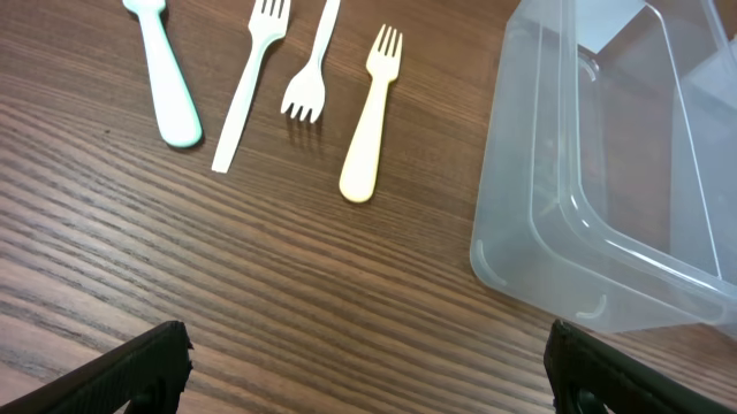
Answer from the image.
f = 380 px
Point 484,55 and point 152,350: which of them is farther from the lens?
point 484,55
